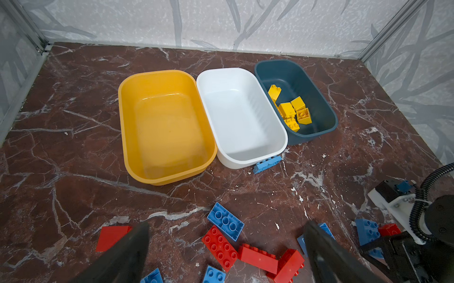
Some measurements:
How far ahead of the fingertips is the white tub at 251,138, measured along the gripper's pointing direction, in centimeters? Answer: Approximately 30.4 cm
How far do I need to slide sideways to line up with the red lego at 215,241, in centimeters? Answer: Left by 1.7 cm
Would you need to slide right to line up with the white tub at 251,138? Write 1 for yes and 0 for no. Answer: 1
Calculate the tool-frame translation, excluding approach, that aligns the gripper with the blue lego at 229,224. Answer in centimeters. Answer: Right by 0.9 cm / down by 17.9 cm
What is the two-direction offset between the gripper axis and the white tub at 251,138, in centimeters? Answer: Right by 6.9 cm / down by 8.8 cm
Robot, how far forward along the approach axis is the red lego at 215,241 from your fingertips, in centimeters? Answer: Approximately 11.3 cm
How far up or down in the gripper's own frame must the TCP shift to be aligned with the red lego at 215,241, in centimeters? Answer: Down by 18.3 cm
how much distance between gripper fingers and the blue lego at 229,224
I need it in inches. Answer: Approximately 9.0 in
